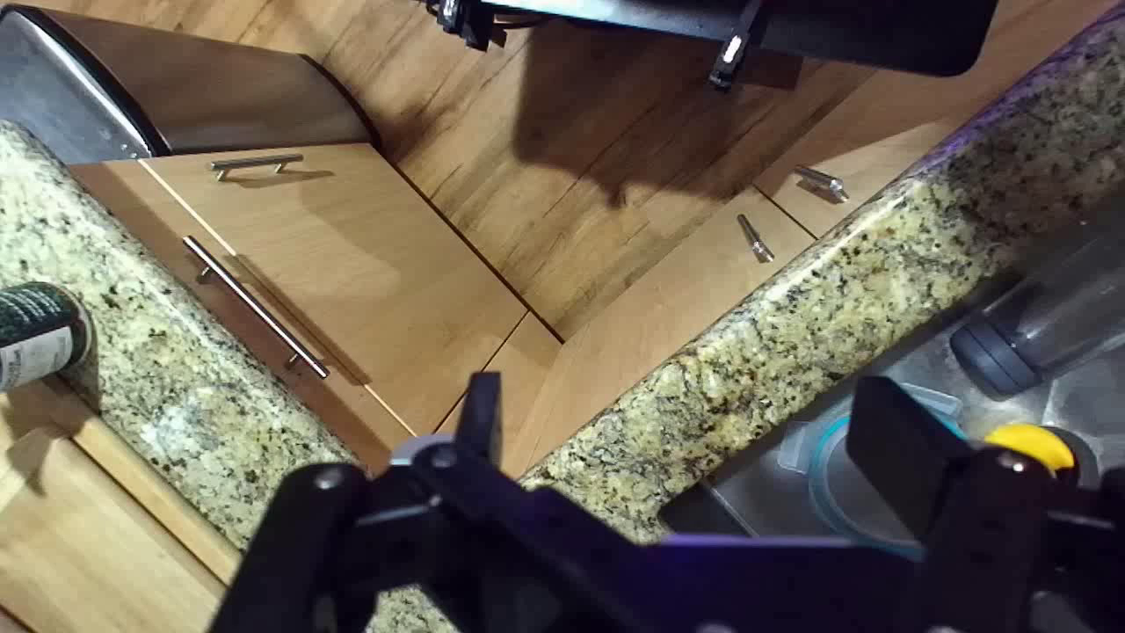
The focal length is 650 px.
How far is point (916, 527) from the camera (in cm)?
13.2
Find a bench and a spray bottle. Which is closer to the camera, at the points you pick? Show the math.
Bench: at (203, 431), depth ~ 64.0 cm
Spray bottle: at (35, 338), depth ~ 57.3 cm
Compare the depths: 57.3 < 64.0
Answer: spray bottle
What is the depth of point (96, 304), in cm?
61.1
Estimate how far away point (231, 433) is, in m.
0.636
